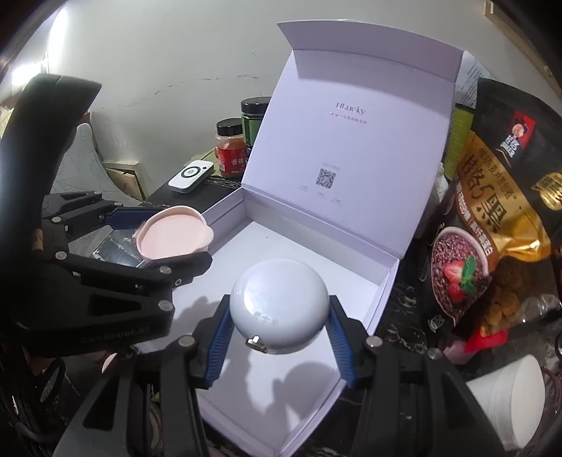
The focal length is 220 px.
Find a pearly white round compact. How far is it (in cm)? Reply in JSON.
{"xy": [280, 300], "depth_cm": 9.5}
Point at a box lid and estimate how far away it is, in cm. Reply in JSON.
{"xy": [350, 141], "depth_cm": 20.8}
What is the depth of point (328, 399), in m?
0.127
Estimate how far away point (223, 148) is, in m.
0.364
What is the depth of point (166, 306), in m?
0.084
